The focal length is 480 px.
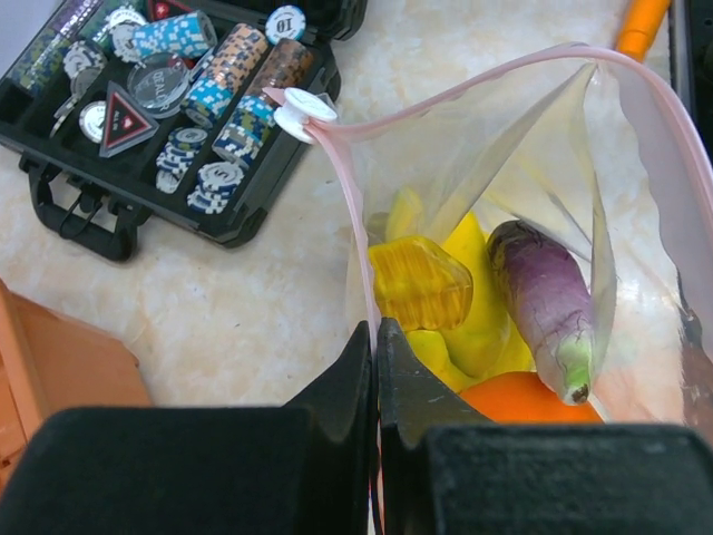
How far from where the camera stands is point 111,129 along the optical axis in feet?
1.535

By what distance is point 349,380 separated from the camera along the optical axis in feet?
0.312

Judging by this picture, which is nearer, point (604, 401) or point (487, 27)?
point (604, 401)

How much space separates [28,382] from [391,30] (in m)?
0.449

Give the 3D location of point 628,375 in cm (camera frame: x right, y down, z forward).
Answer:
(20.6, 8.1, 35.3)

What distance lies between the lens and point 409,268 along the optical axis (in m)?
0.207

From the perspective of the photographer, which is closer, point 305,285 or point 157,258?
point 305,285

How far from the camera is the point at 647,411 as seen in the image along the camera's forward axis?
343 millimetres

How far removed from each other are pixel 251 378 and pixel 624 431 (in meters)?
0.402

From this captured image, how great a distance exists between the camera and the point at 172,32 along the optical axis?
1.505 feet

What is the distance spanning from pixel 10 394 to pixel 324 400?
1.493ft

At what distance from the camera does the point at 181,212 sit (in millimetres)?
419

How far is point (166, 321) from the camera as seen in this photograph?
0.446m

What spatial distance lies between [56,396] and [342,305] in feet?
0.698

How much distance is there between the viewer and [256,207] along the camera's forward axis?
0.432m

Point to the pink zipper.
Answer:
[349, 186]

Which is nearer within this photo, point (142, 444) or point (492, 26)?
point (142, 444)

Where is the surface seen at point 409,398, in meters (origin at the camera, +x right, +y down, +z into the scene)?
(0.010, 0.023, 0.086)
